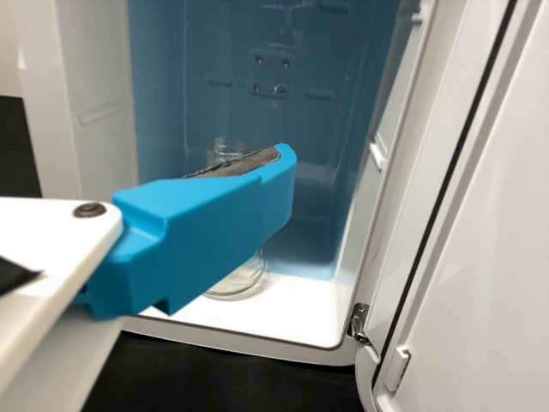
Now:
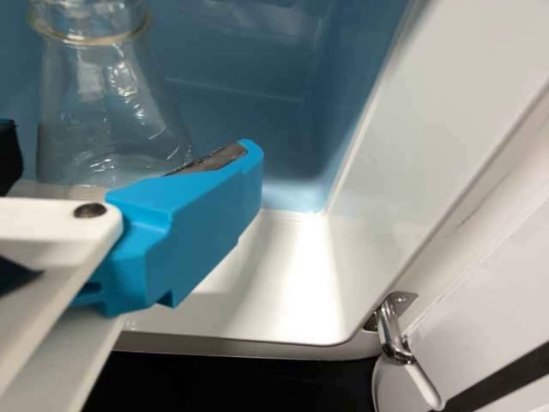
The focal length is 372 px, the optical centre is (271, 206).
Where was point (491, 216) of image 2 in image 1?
[384, 253]
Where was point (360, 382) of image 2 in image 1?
[352, 382]
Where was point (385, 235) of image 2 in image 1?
[352, 274]
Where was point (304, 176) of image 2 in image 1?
[324, 261]
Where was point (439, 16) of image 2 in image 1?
[367, 177]
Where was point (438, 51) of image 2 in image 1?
[367, 190]
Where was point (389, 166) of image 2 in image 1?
[355, 241]
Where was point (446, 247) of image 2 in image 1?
[372, 272]
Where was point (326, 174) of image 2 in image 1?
[336, 258]
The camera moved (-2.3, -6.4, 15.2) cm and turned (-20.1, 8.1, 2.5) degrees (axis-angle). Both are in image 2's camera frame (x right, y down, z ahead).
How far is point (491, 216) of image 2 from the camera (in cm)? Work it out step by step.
In image 1: (384, 253)
Lens distortion: small
Corrected for the turn = (384, 253) rotated by (20.1, -8.1, -2.5) degrees = (329, 117)
Shift in x = 329 - 491 = -162 px
Pixels from centre = 329 - 271 = 58 px
Depth = (focal length * move right - pixels from centre * move ahead) / shift = (372 * (-2.3) - 58 * 15.2) / (-162) = (-855.6 - 881.6) / (-162) = -1737.2 / (-162) = 10.7 cm
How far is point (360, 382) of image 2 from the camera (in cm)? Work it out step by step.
In image 1: (352, 382)
Lens distortion: small
Corrected for the turn = (352, 382) rotated by (20.1, -8.1, -2.5) degrees = (297, 236)
Shift in y = 236 - 382 = -146 px
Pixels from centre = 236 - 206 = 30 px
Depth = (focal length * move down - pixels from centre * move ahead) / shift = (372 * (-6.4) - 30 * 15.2) / (-146) = (-2380.8 - 456) / (-146) = -2836.8 / (-146) = 19.4 cm
